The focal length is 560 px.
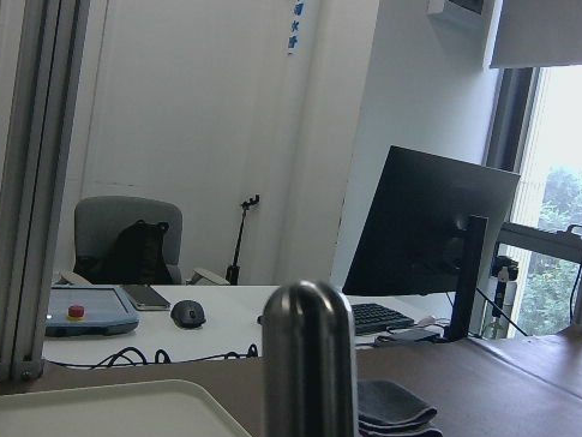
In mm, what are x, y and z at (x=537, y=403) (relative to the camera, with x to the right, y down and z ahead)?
(361, 272, 845)

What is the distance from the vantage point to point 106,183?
104.90 inches

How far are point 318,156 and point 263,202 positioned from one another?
39.0 cm

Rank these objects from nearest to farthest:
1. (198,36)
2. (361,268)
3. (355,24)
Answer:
(361,268), (355,24), (198,36)

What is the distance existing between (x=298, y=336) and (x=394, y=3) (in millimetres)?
2628

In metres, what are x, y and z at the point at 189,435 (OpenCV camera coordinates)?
(-0.105, 0.221, 0.577)

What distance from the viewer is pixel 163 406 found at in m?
0.626

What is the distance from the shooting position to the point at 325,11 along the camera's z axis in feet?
8.910

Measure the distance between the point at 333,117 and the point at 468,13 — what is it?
0.864 metres

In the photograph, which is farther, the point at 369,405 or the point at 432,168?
the point at 432,168

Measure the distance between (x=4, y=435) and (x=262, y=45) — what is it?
2752 mm

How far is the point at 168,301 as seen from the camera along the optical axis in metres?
1.312

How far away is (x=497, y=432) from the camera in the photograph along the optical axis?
0.723m

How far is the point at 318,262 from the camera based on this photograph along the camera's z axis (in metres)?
2.651

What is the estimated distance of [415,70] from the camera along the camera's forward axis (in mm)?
2667

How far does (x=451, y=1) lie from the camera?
103.88 inches

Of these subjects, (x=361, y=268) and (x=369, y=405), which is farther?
(x=361, y=268)

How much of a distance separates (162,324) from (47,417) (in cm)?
63.3

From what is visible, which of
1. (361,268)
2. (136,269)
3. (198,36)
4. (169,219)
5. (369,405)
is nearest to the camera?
(369,405)

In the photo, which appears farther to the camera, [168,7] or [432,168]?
[168,7]

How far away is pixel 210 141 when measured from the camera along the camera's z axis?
294.8 cm

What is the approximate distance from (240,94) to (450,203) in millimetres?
1958

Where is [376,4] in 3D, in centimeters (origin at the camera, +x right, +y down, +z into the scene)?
(38.0, -95.7, 247.0)
